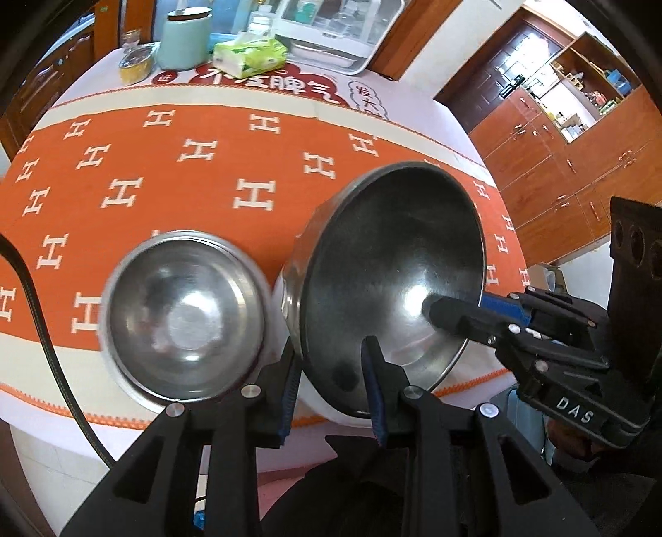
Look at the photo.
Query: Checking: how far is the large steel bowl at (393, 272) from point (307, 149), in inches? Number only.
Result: 11.2
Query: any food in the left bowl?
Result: No, it's empty.
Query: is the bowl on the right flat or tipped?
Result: It's tipped up on its side, with its opening facing the camera.
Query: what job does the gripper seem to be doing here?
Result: It seems to be handling metal bowls on a table, perhaps to stack or nest them.
